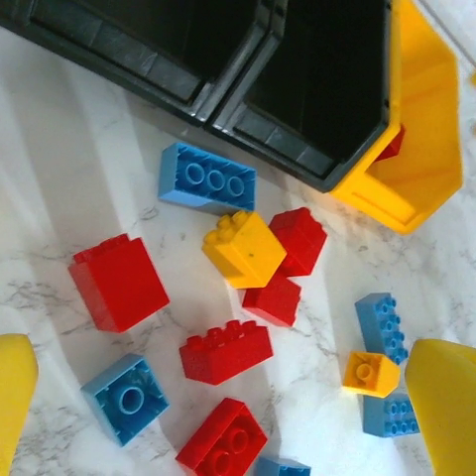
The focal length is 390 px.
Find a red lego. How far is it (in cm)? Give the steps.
Position in the image: (227, 350)
Edge pixels: (182, 369), (268, 334)
Apparent span = √((268 - 182)² + (369 - 334)²) = 93 px
Physical span ≈ 5.7 cm
Depth = focal length × physical span / apparent span = 390 × 5.7 / 93 = 23.9 cm
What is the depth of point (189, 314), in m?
0.247
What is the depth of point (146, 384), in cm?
20.3
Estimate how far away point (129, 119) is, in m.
0.241
